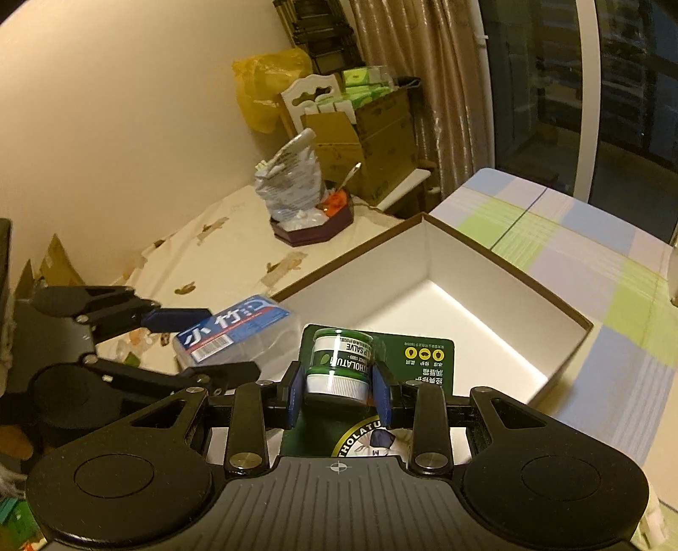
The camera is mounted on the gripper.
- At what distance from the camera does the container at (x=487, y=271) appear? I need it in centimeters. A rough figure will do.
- 32 centimeters
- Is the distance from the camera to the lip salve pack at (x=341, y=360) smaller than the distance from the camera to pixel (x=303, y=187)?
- Yep
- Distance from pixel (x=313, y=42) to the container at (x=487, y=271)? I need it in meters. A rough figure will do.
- 1.73 meters
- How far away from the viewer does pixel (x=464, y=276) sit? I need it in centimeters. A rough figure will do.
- 37 centimeters
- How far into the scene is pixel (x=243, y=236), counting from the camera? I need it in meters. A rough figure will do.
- 1.24 meters
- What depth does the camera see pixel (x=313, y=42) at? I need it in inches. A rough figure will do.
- 53 inches
